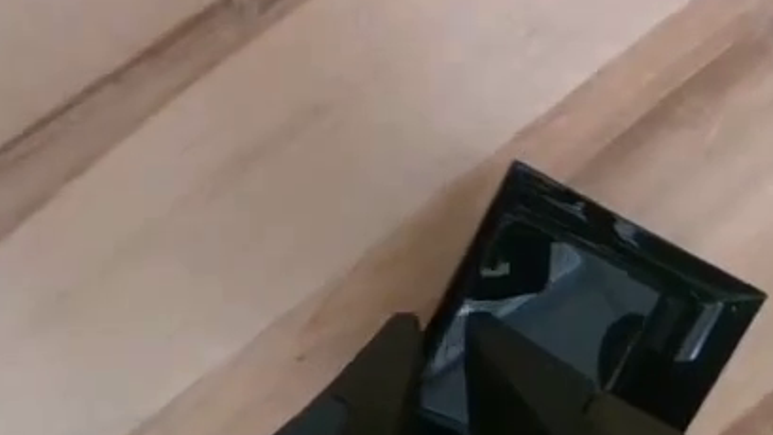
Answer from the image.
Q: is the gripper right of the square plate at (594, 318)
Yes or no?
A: no
